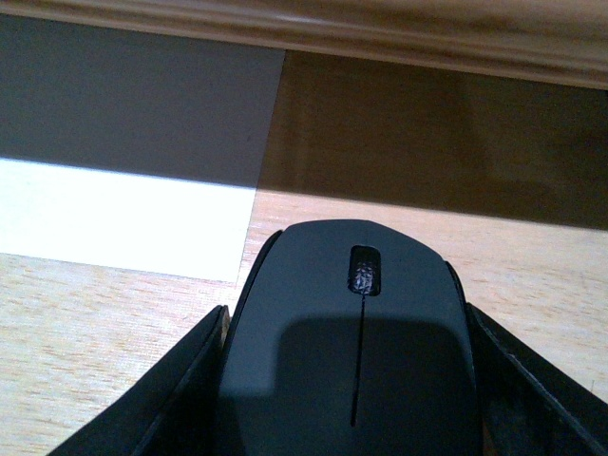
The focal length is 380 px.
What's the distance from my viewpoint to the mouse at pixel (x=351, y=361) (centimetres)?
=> 8.1 cm
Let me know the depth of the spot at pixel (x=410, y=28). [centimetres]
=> 7.6 cm
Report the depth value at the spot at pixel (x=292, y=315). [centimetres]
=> 8.7 cm
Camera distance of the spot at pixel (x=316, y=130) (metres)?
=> 0.149 m
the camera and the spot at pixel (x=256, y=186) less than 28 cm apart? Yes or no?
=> yes
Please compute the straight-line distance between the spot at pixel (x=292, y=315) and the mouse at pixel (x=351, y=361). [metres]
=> 0.017 m
